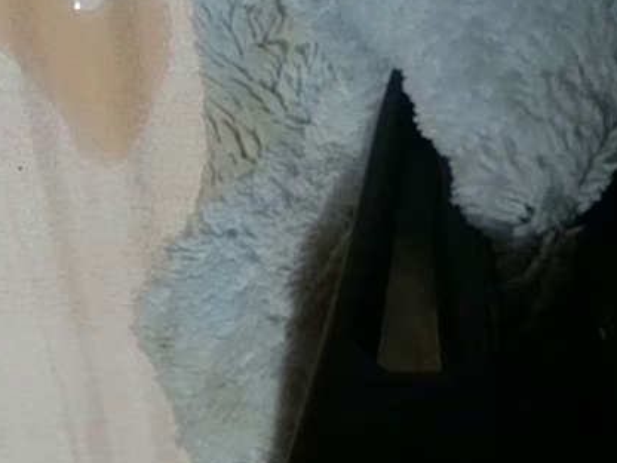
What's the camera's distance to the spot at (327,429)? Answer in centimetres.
7.8 cm
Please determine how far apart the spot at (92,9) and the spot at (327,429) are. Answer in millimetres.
108 mm
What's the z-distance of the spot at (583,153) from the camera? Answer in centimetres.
9.2 cm
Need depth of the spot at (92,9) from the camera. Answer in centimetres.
16.5 cm
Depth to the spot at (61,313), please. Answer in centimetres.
20.2 cm
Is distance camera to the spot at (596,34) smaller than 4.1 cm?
no
